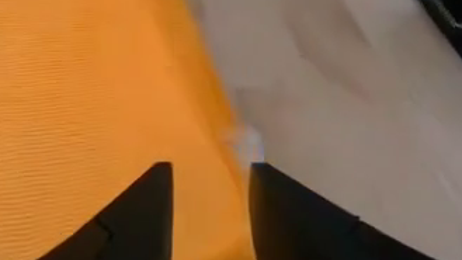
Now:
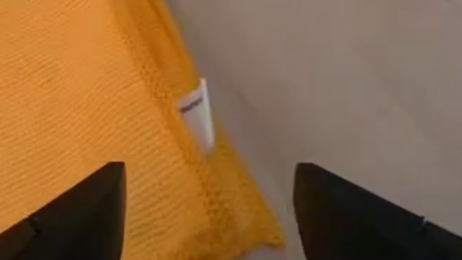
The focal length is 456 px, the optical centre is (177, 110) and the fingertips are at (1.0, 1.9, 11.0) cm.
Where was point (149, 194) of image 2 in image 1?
[196, 206]
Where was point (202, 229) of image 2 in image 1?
[240, 241]
